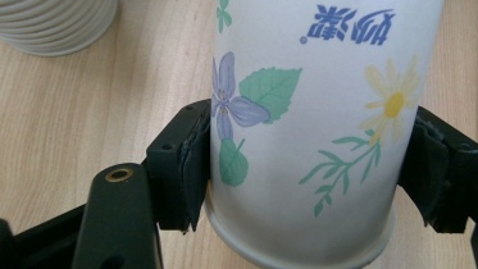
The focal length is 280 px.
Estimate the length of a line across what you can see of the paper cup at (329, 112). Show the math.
True size: about 5.2 cm
Edge pixels: (213, 107), (414, 117)
Size in pixels = sqrt((414 - 213)^2 + (117 - 107)^2) = 201 px
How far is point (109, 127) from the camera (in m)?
0.159
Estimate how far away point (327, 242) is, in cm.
7.5
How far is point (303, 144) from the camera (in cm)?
6.4
